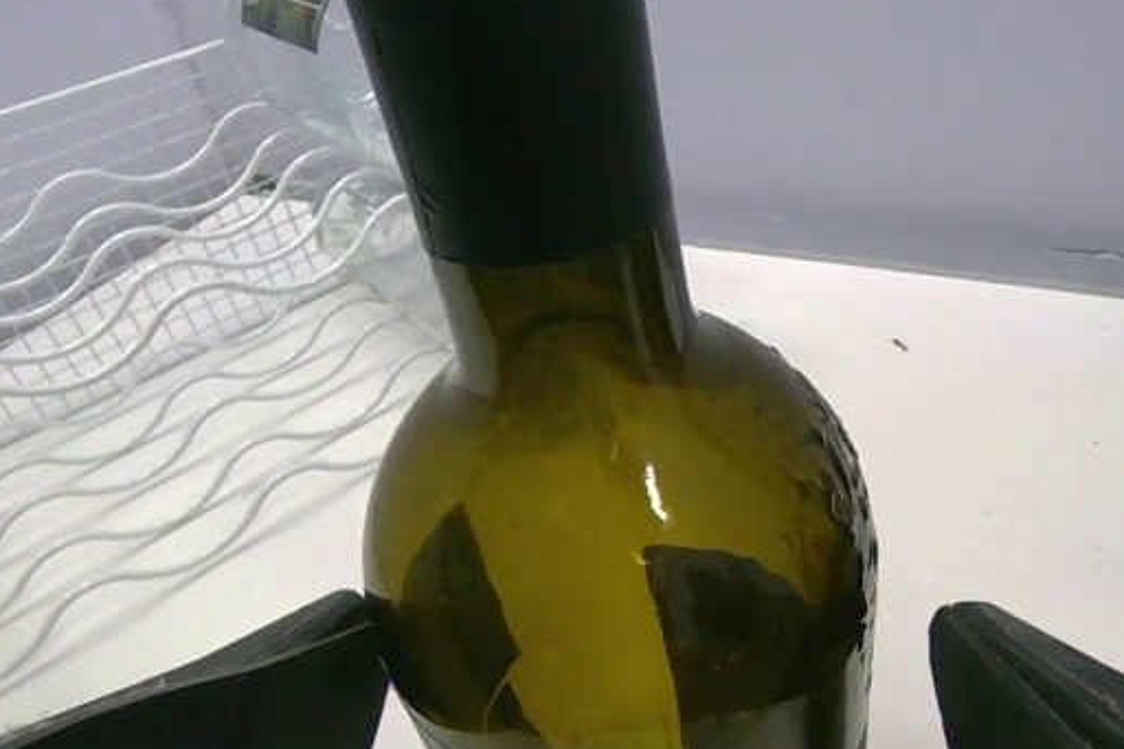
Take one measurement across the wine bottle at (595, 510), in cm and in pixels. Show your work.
Physical size ≈ 6.6 cm
Edge pixels: (369, 519), (865, 500)
Size in the image = √((865 - 369)² + (519 - 500)²) = 496 px
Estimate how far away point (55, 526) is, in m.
0.451
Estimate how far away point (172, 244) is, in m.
0.677
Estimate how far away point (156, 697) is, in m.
0.090
